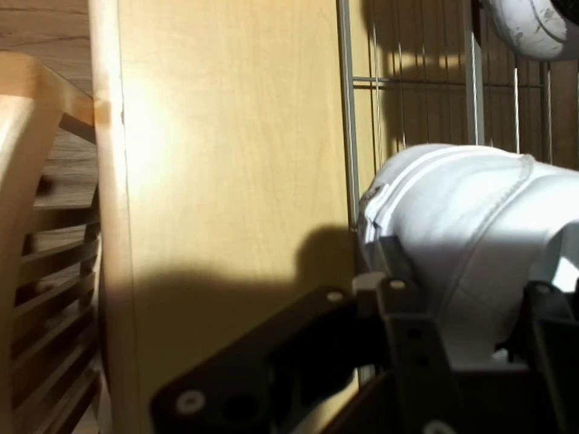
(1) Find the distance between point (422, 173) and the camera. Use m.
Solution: 0.166 metres
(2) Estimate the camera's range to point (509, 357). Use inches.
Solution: 3.6 inches
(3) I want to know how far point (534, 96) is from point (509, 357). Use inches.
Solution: 23.2 inches
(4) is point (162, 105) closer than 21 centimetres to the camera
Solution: no
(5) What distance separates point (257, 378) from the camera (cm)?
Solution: 9.1 centimetres
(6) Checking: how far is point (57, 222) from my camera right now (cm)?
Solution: 45.8 centimetres
